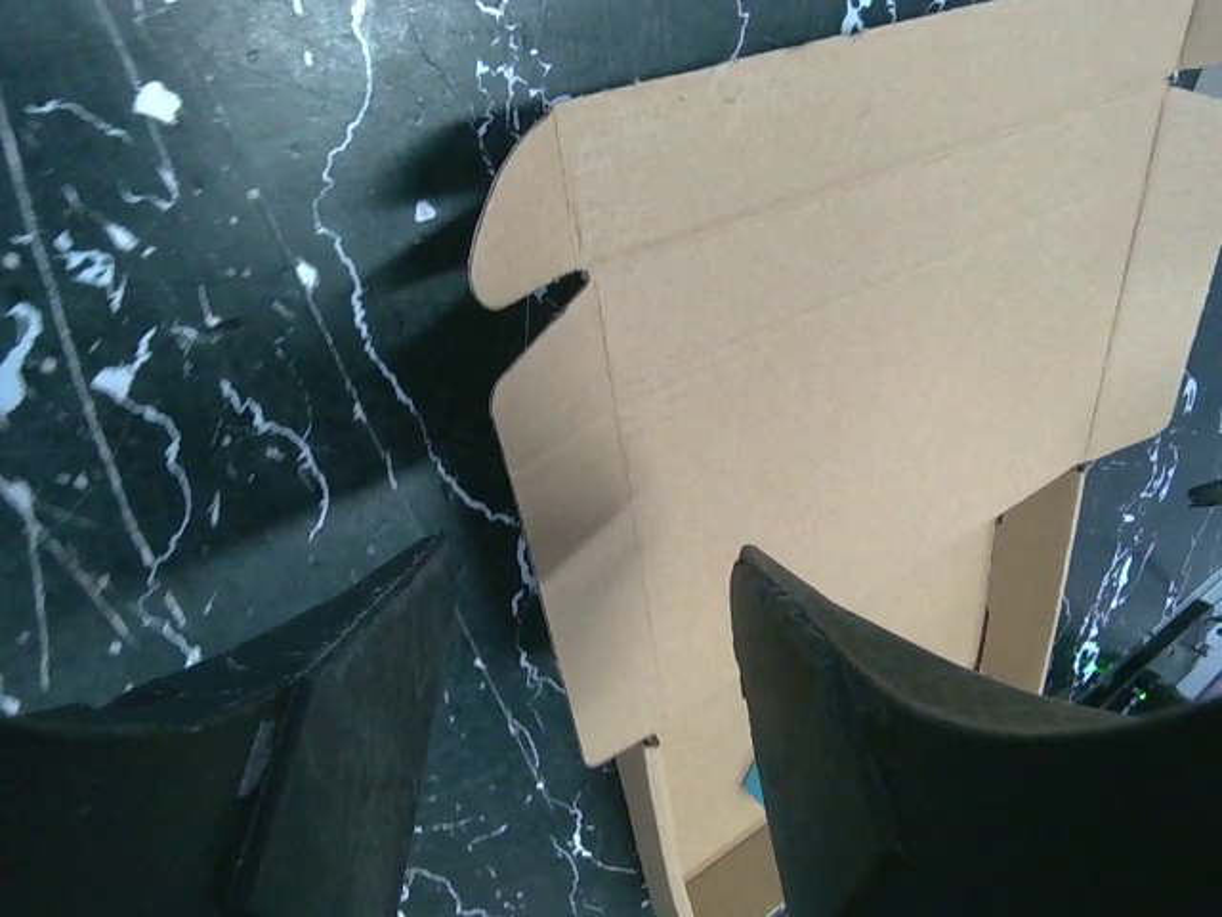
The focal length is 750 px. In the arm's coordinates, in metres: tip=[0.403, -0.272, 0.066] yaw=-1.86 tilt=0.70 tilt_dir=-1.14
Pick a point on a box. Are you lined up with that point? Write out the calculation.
Box: pixel (898, 262)
Spot straight below the gripper: (570, 543)
Gap right in the image ≈ 0.093 m
Gap up in the image ≈ 0.049 m
Image right, in the arm's axes = (cos(yaw), sin(yaw)) = (cos(-1.86), sin(-1.86)) = (-0.285, -0.958)
Image up, in the arm's axes = (-sin(yaw), cos(yaw)) = (0.958, -0.285)
Move = gap right × image right + gap up × image up = 0.093 × (-0.285, -0.958) + 0.049 × (0.958, -0.285) = (0.020, -0.103) m
Goal = tip + move = (0.403, -0.272) + (0.020, -0.103) = (0.423, -0.375) m
Length of the move = √(0.020² + (-0.103)²) = 0.105 m
Lined up (within 0.02 m)? 0.105 ≥ 0.02, so no
